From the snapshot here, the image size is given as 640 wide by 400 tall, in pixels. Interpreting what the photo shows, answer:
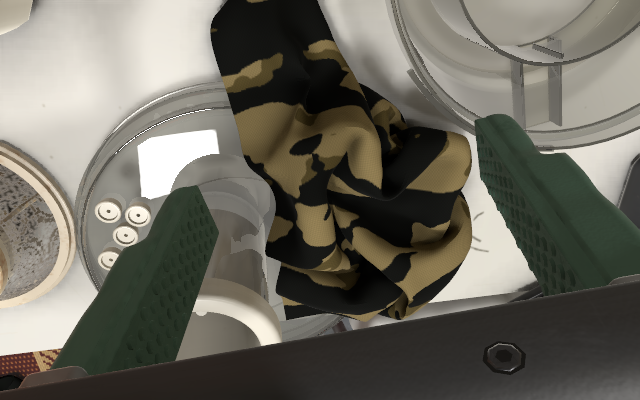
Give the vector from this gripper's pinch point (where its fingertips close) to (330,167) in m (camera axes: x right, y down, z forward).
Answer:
(0.000, -0.010, 0.087)

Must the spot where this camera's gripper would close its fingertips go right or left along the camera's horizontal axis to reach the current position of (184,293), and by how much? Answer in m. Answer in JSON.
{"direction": "left", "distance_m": 0.042}

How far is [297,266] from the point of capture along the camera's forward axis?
10.97 inches

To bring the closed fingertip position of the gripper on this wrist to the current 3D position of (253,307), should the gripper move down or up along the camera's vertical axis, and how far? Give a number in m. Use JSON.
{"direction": "down", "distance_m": 0.055}

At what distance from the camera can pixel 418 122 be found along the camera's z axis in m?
0.310

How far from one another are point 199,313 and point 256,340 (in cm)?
4.9

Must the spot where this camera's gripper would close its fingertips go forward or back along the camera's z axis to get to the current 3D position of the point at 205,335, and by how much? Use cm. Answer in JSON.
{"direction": "forward", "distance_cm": 12.7}

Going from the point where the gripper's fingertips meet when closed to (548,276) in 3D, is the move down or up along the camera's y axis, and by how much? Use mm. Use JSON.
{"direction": "down", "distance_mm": 22}

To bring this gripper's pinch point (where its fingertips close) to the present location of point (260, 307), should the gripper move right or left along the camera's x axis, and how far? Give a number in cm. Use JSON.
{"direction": "left", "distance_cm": 3.3}

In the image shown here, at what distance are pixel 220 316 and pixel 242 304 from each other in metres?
0.085

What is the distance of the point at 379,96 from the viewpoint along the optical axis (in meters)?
0.279

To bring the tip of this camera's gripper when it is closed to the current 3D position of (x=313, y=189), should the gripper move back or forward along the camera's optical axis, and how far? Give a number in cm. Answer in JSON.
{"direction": "forward", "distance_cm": 8.9}

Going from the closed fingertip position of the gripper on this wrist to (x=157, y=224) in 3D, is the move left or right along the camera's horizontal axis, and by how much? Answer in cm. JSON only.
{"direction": "left", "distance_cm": 5.2}

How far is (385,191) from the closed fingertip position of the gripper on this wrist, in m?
0.107

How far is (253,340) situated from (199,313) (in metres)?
0.052

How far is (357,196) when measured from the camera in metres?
0.295

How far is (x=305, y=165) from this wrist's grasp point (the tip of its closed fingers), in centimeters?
8.6

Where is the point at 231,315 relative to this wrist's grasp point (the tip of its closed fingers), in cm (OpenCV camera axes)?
(-4.5, 5.9, 6.5)

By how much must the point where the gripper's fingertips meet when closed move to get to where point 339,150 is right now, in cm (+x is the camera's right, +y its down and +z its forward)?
(0.4, -1.8, 8.6)

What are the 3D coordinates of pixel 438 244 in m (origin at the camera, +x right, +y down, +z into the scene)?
(0.071, 0.027, 0.288)
